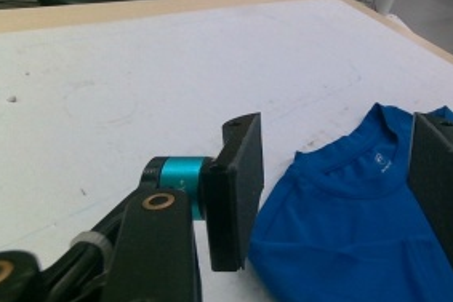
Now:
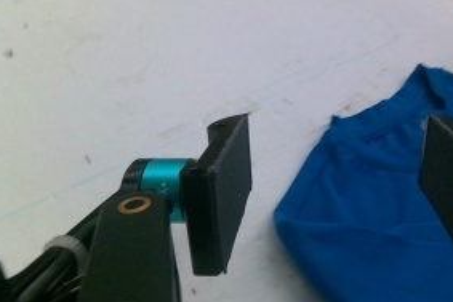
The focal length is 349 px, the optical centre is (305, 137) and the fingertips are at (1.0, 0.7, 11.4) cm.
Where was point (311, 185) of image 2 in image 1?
[276, 211]
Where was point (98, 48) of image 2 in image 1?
[92, 93]
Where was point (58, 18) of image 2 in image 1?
[56, 66]
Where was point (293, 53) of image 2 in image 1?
[265, 94]
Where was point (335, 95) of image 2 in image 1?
[300, 132]
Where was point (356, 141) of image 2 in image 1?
[317, 173]
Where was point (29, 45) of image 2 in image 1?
[31, 91]
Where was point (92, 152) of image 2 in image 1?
[87, 186]
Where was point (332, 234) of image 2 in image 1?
[292, 252]
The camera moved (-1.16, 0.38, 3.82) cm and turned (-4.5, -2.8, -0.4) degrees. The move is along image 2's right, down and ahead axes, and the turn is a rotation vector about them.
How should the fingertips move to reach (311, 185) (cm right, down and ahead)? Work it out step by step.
Same point in image 1: (276, 211)
Lens distortion: small
Without the rotation = (276, 211) rotated by (4.5, 2.8, 0.4) degrees = (293, 182)
Disparity in x = 293 - 311 = -18 px
Pixels from centre = 293 - 305 = -12 px
Depth = (focal length * move right - pixels from centre * move ahead) / disparity = (349 * (-1.16) - (-12) * 3.82) / (-18) = (-404.84 - (-45.84)) / (-18) = -359 / (-18) = 19.9 cm
Right of the camera = (x - centre x) * depth / focal length = (311 - 305) * 19.9 / 349 = 0.3 cm
Down from the camera = (y - centre y) * depth / focal length = (185 - 137) * 19.9 / 349 = 2.7 cm
Offset = (right, down, depth) - fingertips = (0.3, 2.7, 19.9) - (1.0, 0.7, 11.4) = (-0.7, 2.0, 8.5) cm
Between the fingers? no
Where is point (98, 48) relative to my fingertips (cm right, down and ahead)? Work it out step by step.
Same point in image 1: (92, 93)
Lens distortion: small
Without the rotation = (92, 93) rotated by (4.5, 2.8, 0.4) degrees = (113, 65)
Disparity in y = 65 - 48 = 17 px
Pixels from centre = 65 - 137 = -72 px
Depth = (focal length * move down - pixels from centre * move ahead) / disparity = (349 * 0.38 - (-72) * 3.82) / 17 = (132.62 - (-275.04)) / 17 = 407.66 / 17 = 24.0 cm
Right of the camera ~ -14.4 cm
Down from the camera ~ -6.2 cm
Offset = (right, down, depth) - fingertips = (-14.4, -6.2, 24.0) - (1.0, 0.7, 11.4) = (-15.4, -6.9, 12.6) cm
Between the fingers? no
